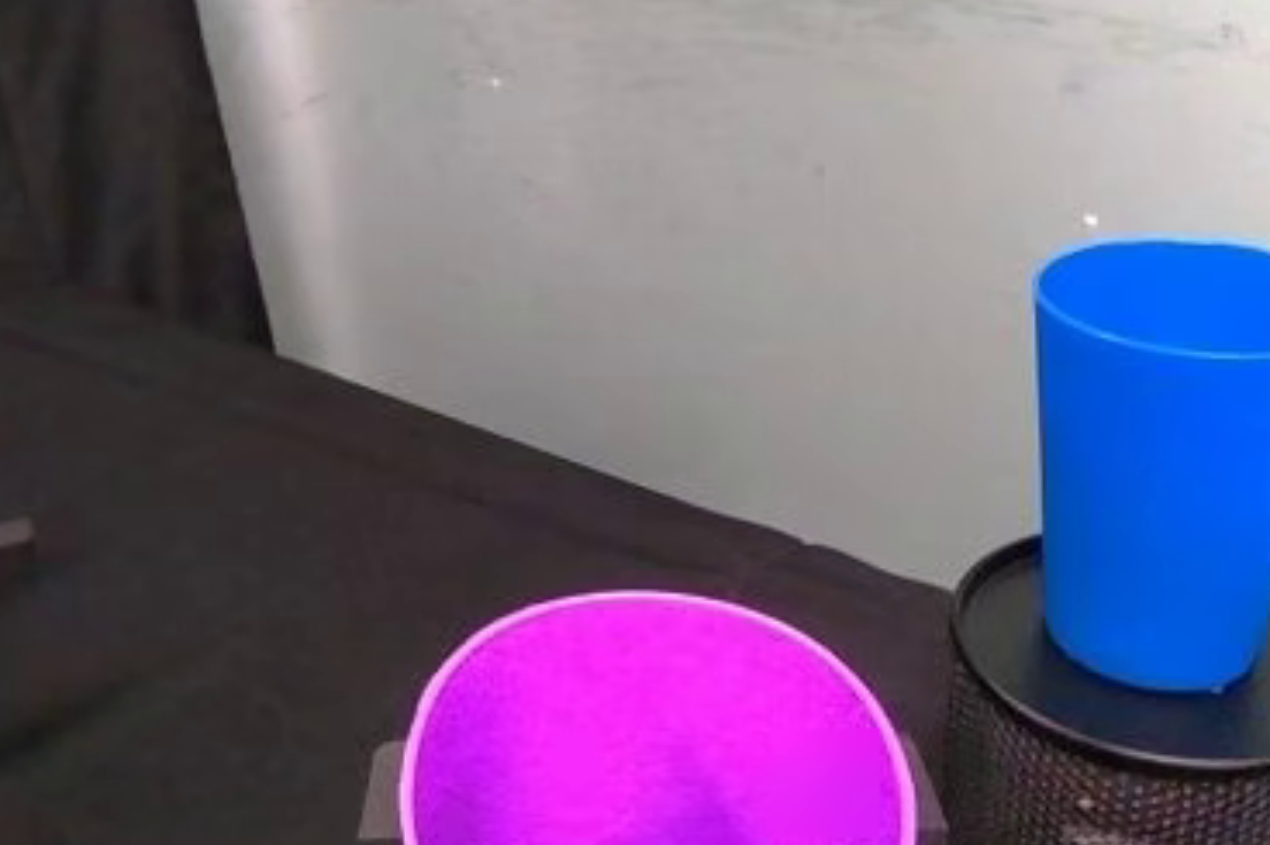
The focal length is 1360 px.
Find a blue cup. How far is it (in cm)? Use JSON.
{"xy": [1195, 360], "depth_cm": 24.4}
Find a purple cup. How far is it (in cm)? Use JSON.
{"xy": [660, 798], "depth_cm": 16.8}
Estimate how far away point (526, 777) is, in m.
0.16
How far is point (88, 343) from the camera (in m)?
0.72
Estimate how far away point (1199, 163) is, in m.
0.66
